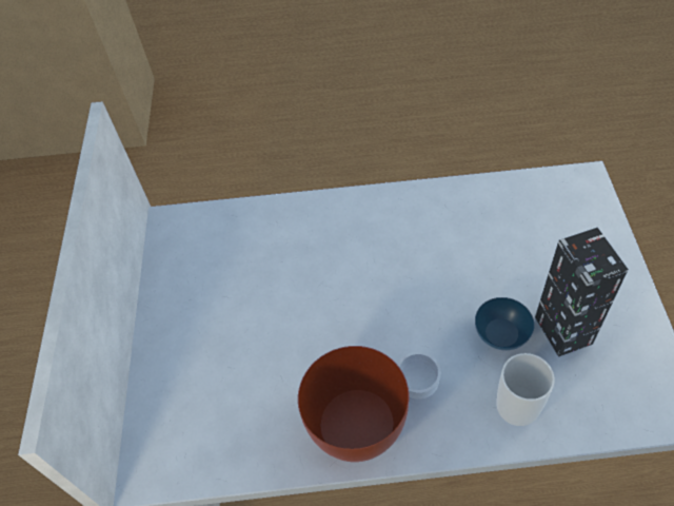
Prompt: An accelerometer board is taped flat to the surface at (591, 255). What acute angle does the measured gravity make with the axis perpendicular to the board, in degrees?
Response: around 0°

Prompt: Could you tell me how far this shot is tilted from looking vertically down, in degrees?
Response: around 36°

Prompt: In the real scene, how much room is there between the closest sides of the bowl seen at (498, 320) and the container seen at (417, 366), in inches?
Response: around 3.5 in

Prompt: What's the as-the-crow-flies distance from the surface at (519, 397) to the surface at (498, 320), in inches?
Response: around 8.8 in

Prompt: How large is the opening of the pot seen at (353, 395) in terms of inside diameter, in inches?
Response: around 6.7 in

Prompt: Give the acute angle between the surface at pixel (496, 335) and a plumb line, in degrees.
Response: around 90°

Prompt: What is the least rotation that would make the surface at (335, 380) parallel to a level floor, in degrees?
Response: around 72°

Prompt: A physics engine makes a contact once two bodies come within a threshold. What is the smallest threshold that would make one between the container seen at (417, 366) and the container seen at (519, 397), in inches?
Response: around 3.8 in

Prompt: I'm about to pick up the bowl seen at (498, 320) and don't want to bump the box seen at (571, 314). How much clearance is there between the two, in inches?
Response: around 0.8 in

